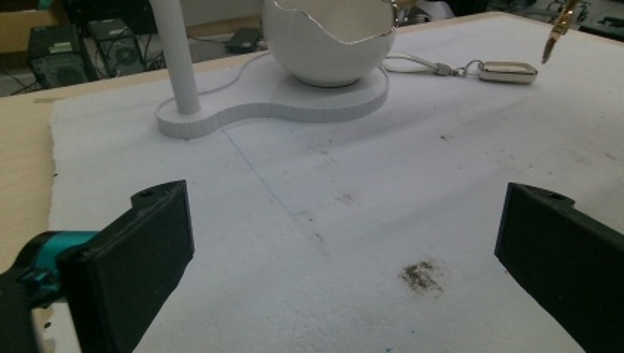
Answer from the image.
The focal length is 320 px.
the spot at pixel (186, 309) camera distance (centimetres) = 17
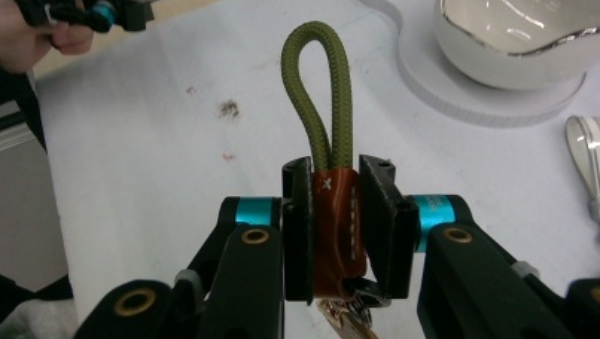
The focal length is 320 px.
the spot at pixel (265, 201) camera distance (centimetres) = 8
